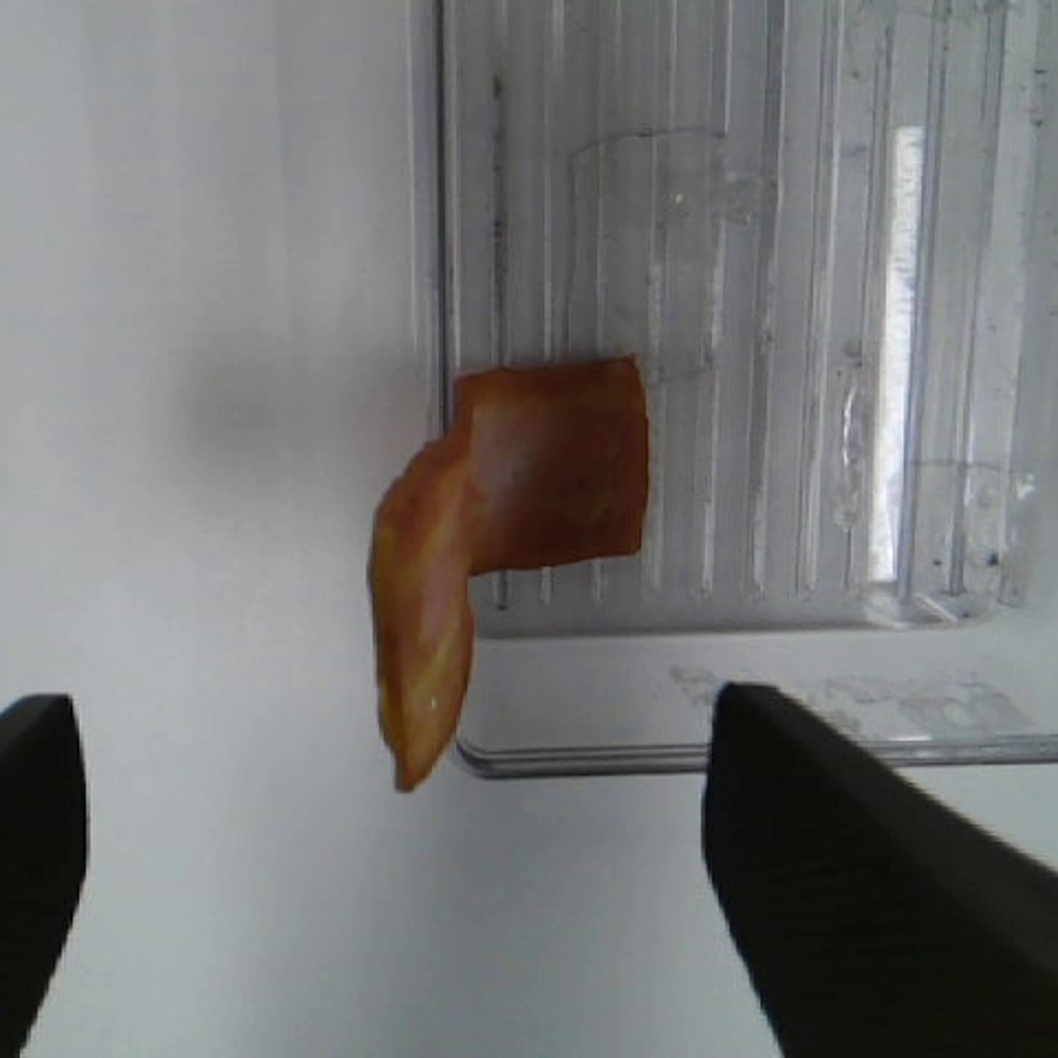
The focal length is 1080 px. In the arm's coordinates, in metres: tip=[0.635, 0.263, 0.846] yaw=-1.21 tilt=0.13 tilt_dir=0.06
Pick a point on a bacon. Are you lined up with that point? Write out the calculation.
Bacon: at (494, 519)
Spot straight below the gripper: (382, 683)
Error right in the image ≈ 0.028 m
Error up in the image ≈ -0.002 m
Image right, in the arm's axes = (cos(yaw), sin(yaw)) = (cos(-1.21), sin(-1.21)) = (0.353, -0.936)
Image up, in the arm's axes = (-sin(yaw), cos(yaw)) = (0.936, 0.353)
Move = error right × image right + error up × image up = 0.028 × (0.353, -0.936) + (-0.002) × (0.936, 0.353) = (0.008, -0.027) m
Goal = tip + move = (0.635, 0.263) + (0.008, -0.027) = (0.643, 0.236) m
Length of the move = √(0.008² + (-0.027)²) = 0.028 m
Lined up (within 0.02 m)? 0.028 ≥ 0.02, so no
